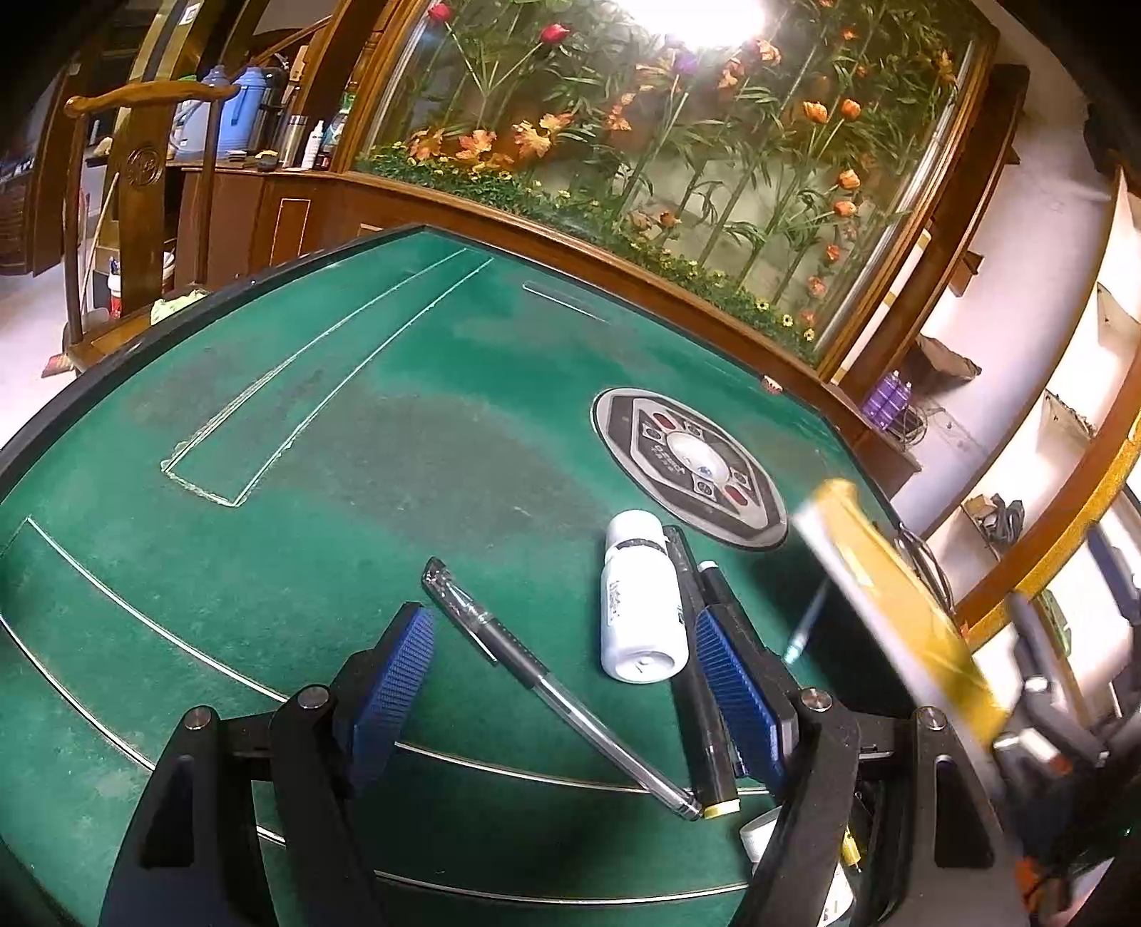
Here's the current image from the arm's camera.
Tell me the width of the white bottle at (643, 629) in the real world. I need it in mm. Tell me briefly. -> The white bottle at (643, 629): about 32 millimeters.
